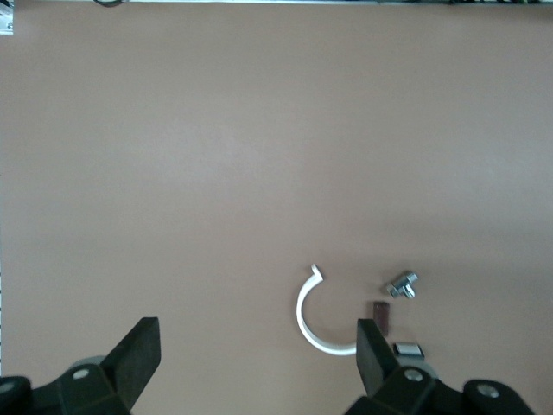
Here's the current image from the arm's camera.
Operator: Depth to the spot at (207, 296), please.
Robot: 678 mm
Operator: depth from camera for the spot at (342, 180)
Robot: 633 mm
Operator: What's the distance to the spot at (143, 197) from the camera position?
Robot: 676 mm
